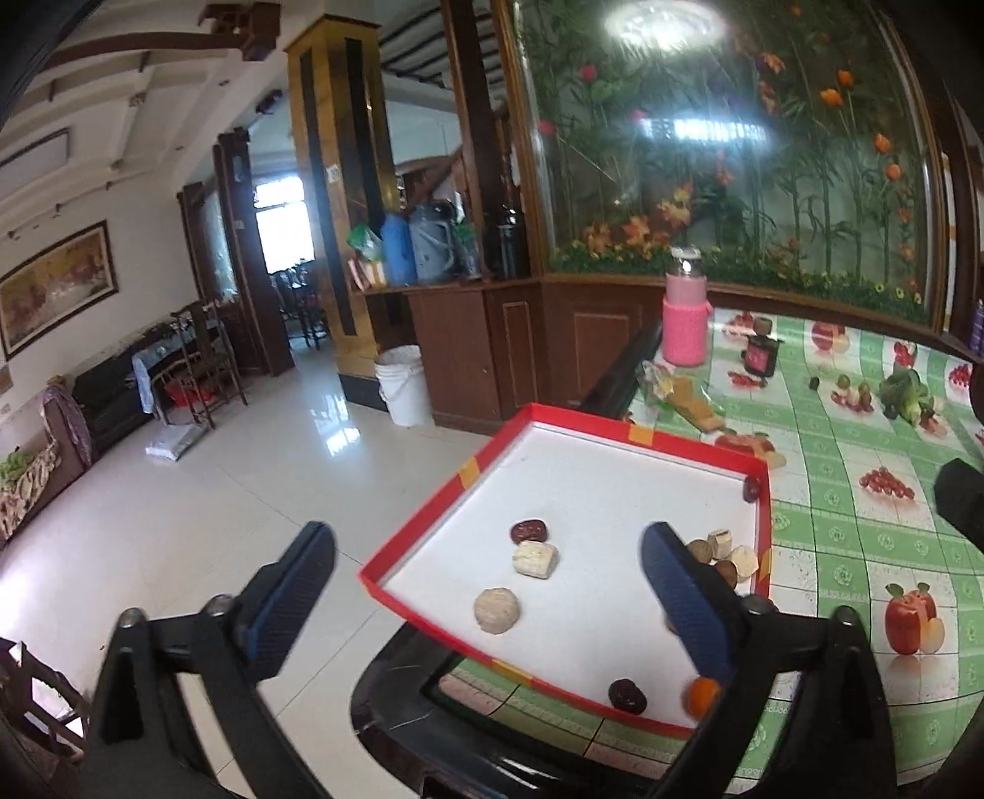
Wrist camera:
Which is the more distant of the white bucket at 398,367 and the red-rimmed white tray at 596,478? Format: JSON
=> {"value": "white bucket"}
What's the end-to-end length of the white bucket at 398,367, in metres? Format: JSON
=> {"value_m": 0.440}
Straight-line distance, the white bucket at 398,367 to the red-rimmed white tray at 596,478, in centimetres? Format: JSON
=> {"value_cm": 168.8}
